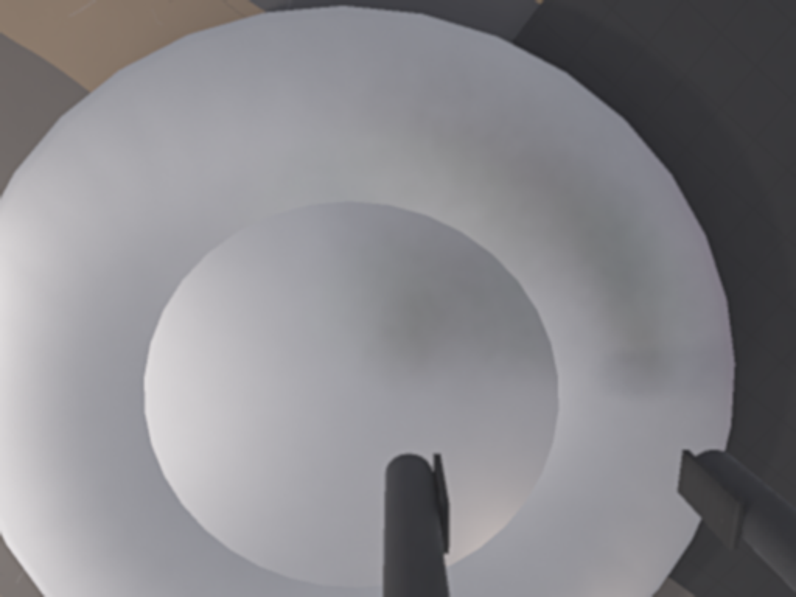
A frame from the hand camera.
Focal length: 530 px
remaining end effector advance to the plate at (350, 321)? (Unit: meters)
0.046m

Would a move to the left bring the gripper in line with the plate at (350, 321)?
yes

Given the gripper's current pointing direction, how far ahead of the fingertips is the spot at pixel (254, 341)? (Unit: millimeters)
46mm

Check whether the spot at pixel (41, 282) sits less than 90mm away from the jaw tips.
no

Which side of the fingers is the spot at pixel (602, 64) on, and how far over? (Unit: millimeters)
right: 22mm

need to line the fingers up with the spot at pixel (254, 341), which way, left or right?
left

